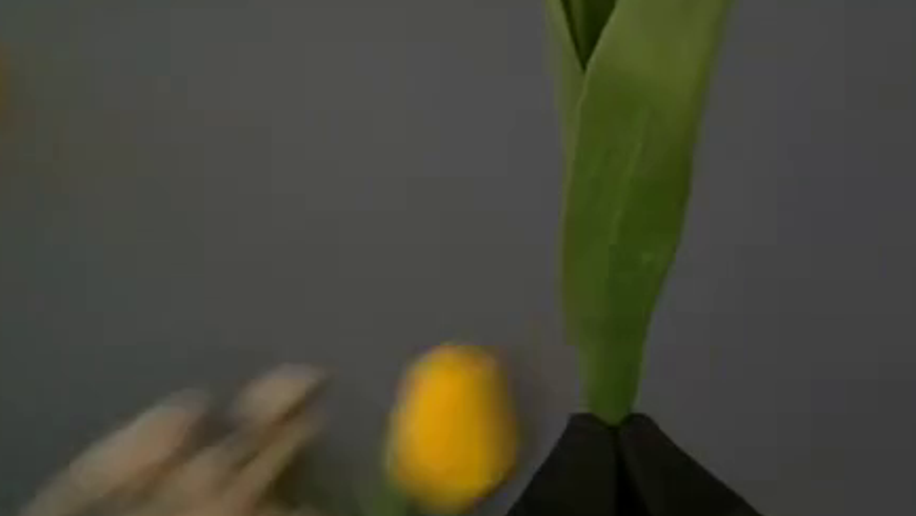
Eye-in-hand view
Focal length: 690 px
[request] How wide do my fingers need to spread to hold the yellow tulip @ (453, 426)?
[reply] 4.0 cm
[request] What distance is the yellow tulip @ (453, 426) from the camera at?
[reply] 21.5 cm
